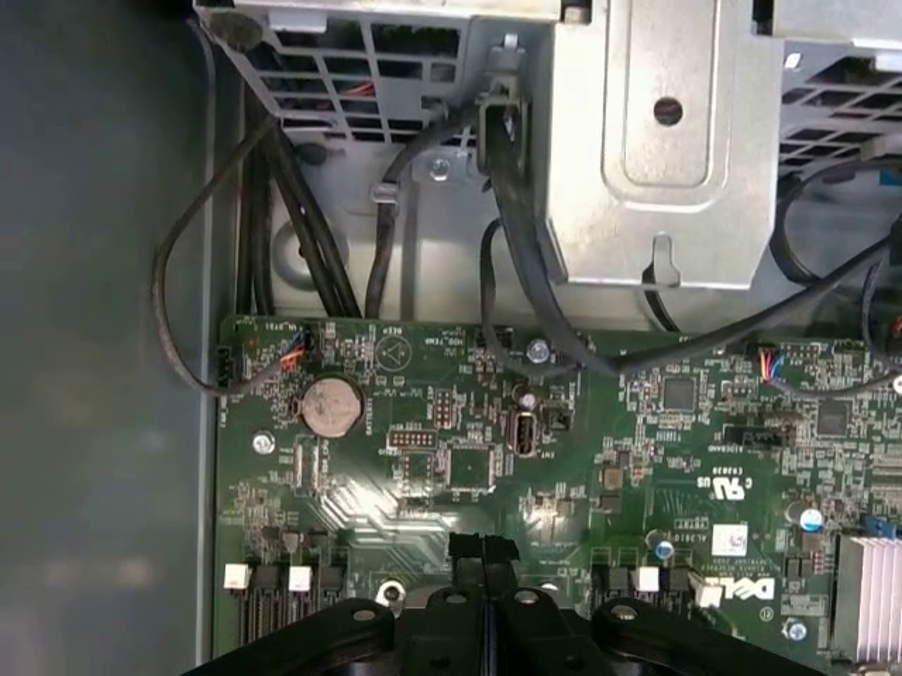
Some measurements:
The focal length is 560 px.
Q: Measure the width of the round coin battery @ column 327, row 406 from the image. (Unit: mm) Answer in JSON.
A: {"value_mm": 20}
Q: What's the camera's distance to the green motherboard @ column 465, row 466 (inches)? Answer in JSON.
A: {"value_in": 7.8}
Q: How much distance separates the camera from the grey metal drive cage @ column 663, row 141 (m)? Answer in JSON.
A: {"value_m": 0.114}
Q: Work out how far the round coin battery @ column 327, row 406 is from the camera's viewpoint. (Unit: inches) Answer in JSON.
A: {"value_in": 7.5}
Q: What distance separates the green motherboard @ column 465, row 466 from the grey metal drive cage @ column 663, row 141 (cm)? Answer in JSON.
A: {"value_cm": 12.6}
